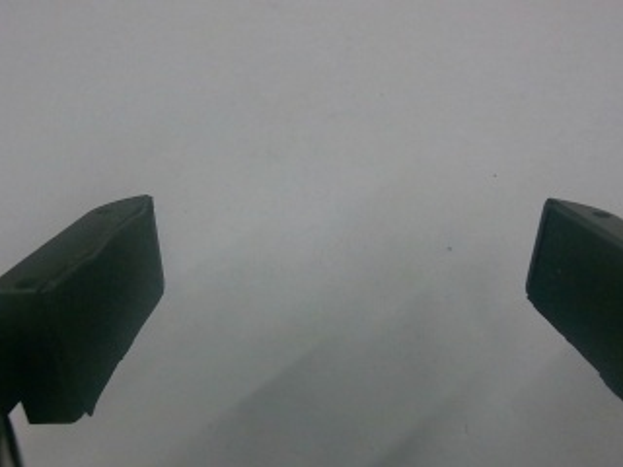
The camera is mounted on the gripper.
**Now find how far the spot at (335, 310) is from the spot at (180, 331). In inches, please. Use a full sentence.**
The distance separating the spot at (180, 331) and the spot at (335, 310) is roughly 2.0 in.

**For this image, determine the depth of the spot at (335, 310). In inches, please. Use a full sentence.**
Measured from the camera, the spot at (335, 310) is 5.3 in away.

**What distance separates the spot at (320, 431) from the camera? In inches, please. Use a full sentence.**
The depth of the spot at (320, 431) is 4.6 in.

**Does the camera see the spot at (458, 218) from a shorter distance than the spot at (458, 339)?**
no

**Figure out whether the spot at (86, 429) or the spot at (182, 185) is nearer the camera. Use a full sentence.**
Checking the spot at (182, 185) against the spot at (86, 429), the one with less depth is the spot at (86, 429).

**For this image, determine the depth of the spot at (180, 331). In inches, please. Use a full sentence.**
Looking through the camera, the spot at (180, 331) is about 5.4 in away.

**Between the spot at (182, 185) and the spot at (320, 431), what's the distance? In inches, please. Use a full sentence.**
The distance from the spot at (182, 185) to the spot at (320, 431) is 4.3 in.

